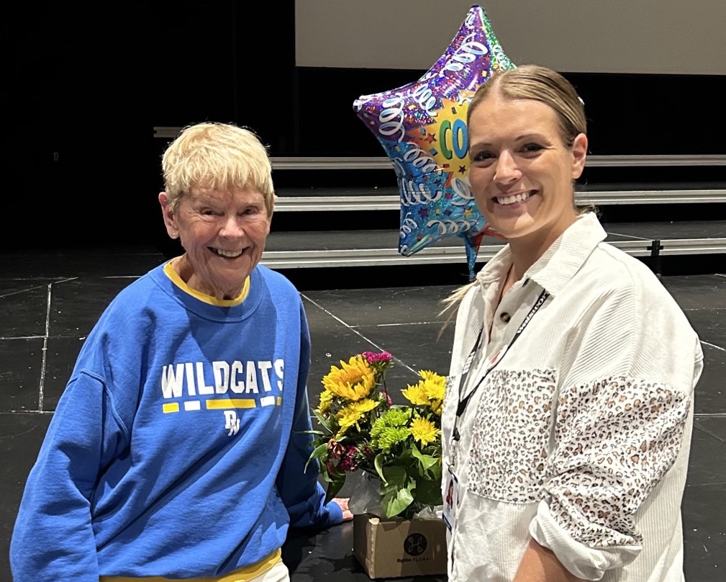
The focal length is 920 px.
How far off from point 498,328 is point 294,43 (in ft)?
23.0

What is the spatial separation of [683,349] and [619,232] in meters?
5.58

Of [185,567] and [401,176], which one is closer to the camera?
[185,567]

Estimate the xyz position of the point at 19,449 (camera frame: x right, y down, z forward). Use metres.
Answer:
(-1.06, 0.49, 2.84)

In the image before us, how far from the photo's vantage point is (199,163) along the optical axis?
1445 millimetres

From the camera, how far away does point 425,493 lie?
6.39 feet

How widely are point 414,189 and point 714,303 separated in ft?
9.78

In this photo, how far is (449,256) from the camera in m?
5.77

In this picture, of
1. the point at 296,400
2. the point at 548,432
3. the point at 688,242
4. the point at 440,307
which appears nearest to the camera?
the point at 548,432

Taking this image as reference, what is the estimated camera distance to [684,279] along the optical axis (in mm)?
6105

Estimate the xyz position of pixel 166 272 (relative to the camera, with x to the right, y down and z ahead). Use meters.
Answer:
(-0.33, -0.03, 1.53)

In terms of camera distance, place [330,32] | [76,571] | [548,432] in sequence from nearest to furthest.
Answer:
1. [548,432]
2. [76,571]
3. [330,32]

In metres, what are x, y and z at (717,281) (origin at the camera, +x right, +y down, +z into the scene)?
(2.34, -0.06, 6.04)

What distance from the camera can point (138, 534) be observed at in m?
1.47

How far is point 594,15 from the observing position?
7.76 meters

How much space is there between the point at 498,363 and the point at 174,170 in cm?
65

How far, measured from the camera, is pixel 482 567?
1139 mm

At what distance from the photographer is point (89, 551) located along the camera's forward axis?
55.6 inches

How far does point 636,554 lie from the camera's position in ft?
3.40

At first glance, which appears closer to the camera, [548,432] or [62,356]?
[548,432]

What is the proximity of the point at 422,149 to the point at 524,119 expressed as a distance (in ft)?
5.78

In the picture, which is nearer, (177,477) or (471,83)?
(177,477)

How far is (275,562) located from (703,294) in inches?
180
